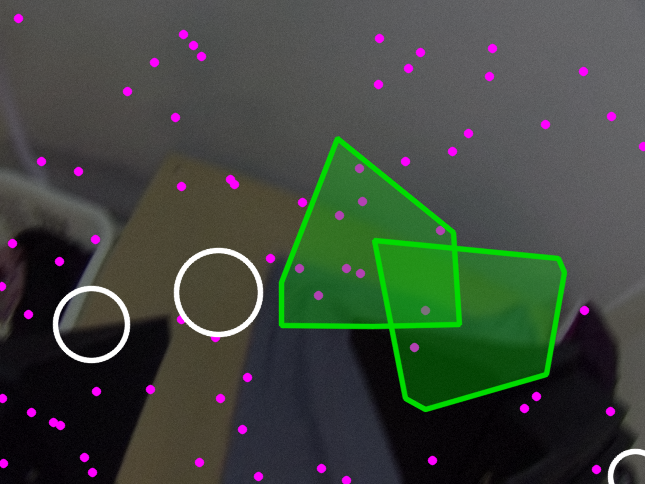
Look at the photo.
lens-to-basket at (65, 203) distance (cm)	32
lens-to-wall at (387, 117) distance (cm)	43
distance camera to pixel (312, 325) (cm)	38
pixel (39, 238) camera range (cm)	35
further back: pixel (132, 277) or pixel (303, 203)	pixel (303, 203)
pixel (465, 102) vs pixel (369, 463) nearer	pixel (369, 463)
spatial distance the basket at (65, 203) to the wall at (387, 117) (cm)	49
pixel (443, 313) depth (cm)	49
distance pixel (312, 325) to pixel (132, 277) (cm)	23
